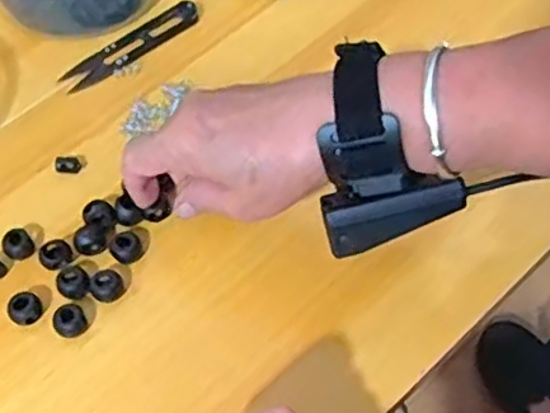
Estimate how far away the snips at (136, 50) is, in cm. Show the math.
Edges: (69, 87), (197, 6)
Real span: about 10.0 cm
Apparent span = sqrt((197 - 69)^2 + (87 - 6)^2) = 151 px
Focal length: about 750 px
Distance from the camera = focal length * real span / apparent span = 750 * 10.0 / 151 = 49.7 cm
